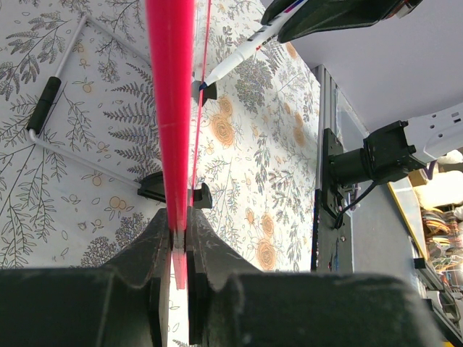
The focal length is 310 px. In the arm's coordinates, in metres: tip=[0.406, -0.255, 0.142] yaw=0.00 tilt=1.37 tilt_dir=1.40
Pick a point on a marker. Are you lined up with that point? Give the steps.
Marker: at (267, 32)
Spot straight below the gripper: (76, 253)
Offset right in the image ≈ 0.039 m
Offset up in the image ≈ 0.122 m
Image right, in the arm's axes = (cos(yaw), sin(yaw)) = (cos(0.00), sin(0.00)) = (1.000, 0.000)
Image up, in the arm's axes = (-sin(yaw), cos(yaw)) = (0.000, 1.000)
Move = offset right × image right + offset up × image up = 0.039 × (1.000, 0.000) + 0.122 × (0.000, 1.000) = (0.039, 0.122) m
Goal = tip + move = (0.406, -0.255) + (0.039, 0.122) = (0.445, -0.133) m
Length of the move = √(0.039² + 0.122²) = 0.128 m
Lined up (within 0.02 m)? 0.128 ≥ 0.02, so no
